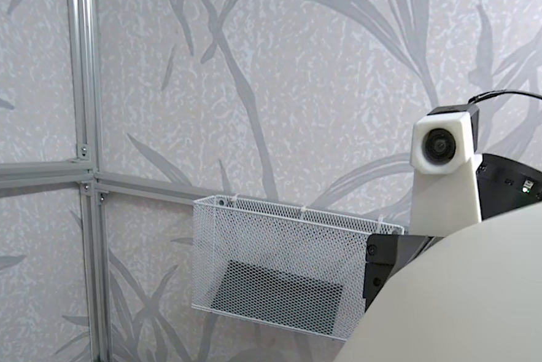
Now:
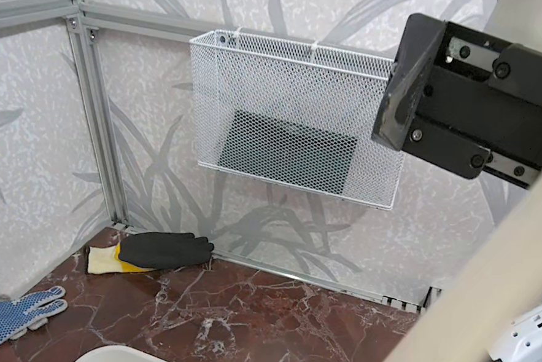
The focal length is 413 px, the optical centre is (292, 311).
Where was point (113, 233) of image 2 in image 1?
out of view
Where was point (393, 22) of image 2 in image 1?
[370, 192]
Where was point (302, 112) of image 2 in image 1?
[292, 262]
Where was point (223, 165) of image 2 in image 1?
[216, 307]
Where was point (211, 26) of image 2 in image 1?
[211, 192]
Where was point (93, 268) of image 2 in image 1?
out of view
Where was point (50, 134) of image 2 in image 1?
[47, 279]
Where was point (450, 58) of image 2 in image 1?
moved
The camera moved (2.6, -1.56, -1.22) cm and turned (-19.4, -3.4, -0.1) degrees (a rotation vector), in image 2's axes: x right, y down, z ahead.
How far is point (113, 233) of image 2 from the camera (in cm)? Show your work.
In image 1: out of view, so can't triangulate
Depth ~ 91.8 cm
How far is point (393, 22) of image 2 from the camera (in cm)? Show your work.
In image 1: (370, 192)
Lens distortion: small, but non-square pixels can throw off triangulation
Depth ~ 61.6 cm
